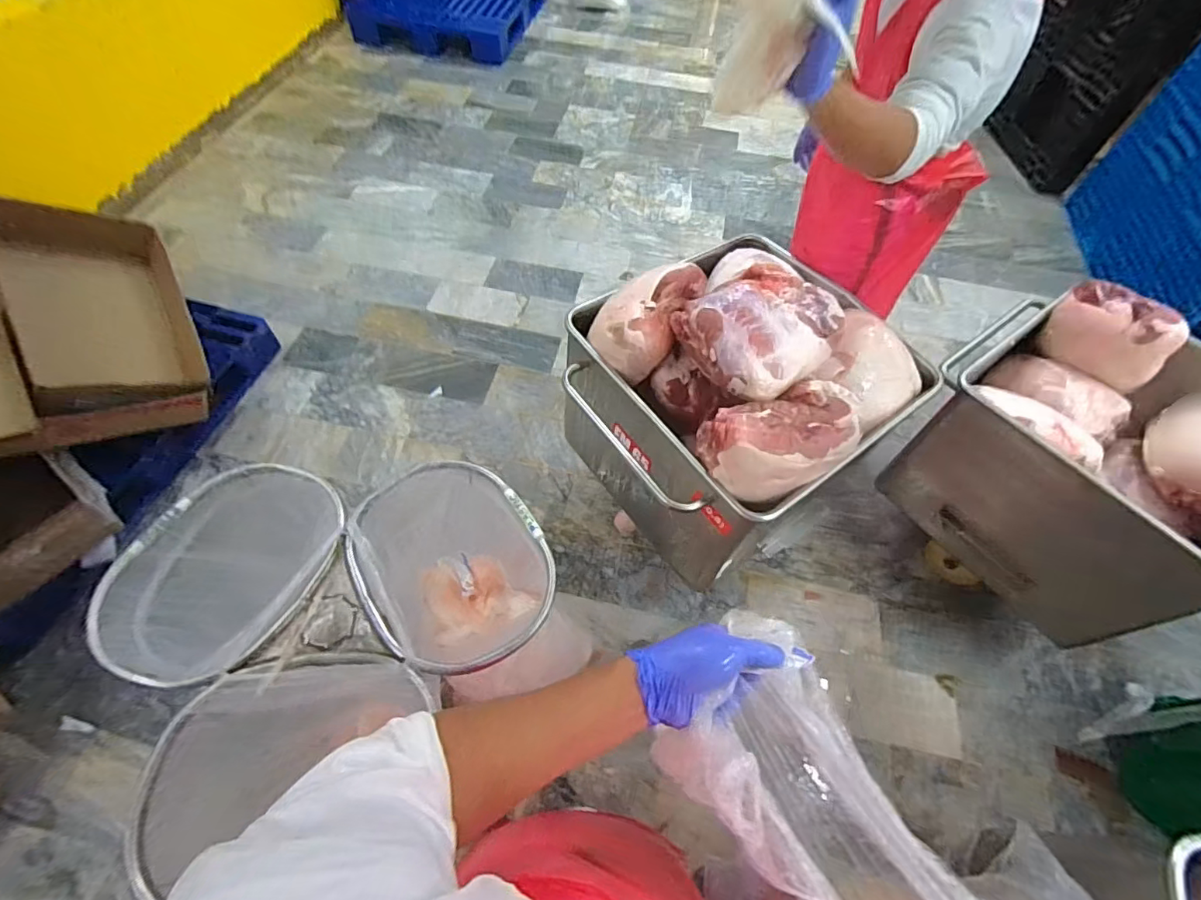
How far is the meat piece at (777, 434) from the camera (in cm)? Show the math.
Edge pixels: (702, 464), (858, 411)
True size ≈ 32.0 cm
Size in the image = √((858 − 702)² + (464 − 411)²) = 165 px
Focal length ≈ 530 px
Depth = focal length × true size ÷ size in the image = 530 × 32.0 ÷ 165 = 102.8 cm
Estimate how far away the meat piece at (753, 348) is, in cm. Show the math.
Edge pixels: (702, 296), (792, 385)
True size ≈ 26.0 cm
Size in the image = √((792 − 702)² + (385 − 296)²) = 127 px
Depth = focal length × true size ÷ size in the image = 530 × 26.0 ÷ 127 = 108.5 cm
